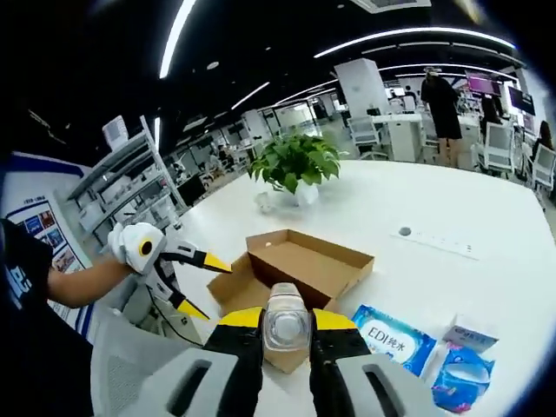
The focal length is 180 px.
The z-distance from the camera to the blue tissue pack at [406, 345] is 206 mm.
